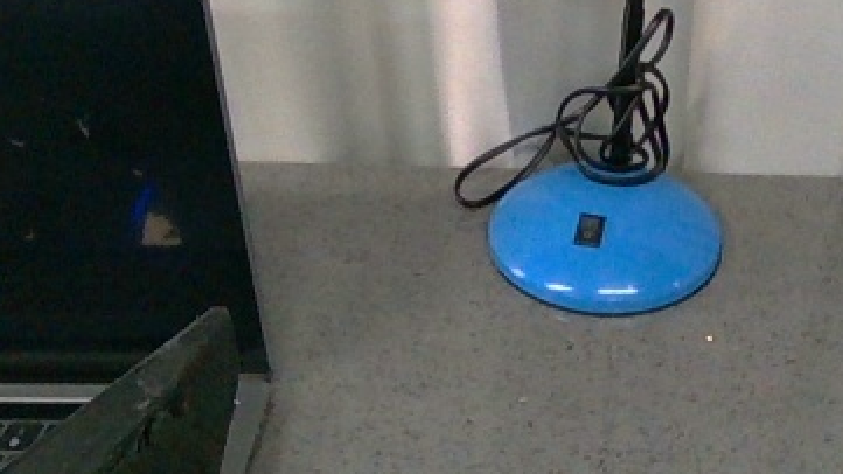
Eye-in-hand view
Prompt: Distance the end effector must still advance to draw level with the blue desk lamp @ <605, 232>? [centimeters] Roughly is fine. Reply in plain English.
Response: Measured along the approach axis, the fingertips are short of the blue desk lamp @ <605, 232> by 35 cm.

Prompt: Is the tool tip left of the blue desk lamp @ <605, 232>?
Response: yes

